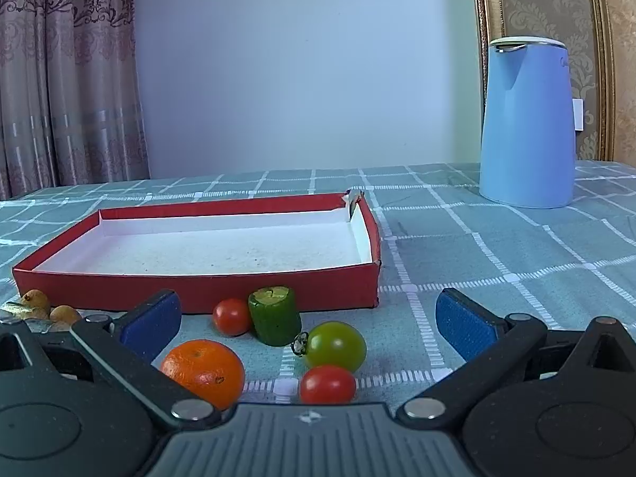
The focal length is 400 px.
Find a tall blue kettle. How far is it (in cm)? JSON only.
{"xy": [529, 128], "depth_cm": 45.7}
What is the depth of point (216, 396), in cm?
17.3
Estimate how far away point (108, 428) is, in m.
0.047
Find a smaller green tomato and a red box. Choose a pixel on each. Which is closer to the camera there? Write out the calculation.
Smaller green tomato: at (335, 343), depth ≈ 19.8 cm
Red box: at (308, 233), depth ≈ 42.2 cm
Compare the depths: 19.8 < 42.2
Answer: smaller green tomato
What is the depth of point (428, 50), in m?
1.087
